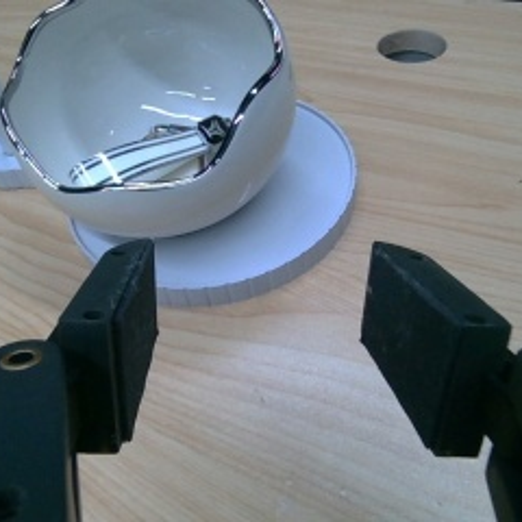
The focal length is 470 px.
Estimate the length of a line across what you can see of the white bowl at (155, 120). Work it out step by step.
Real size: about 12.8 cm
Edge pixels: (3, 118), (292, 118)
Apparent size = 292 - 3 = 289 px
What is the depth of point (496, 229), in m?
0.237
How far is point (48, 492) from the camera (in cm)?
4.7
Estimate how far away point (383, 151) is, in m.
0.286
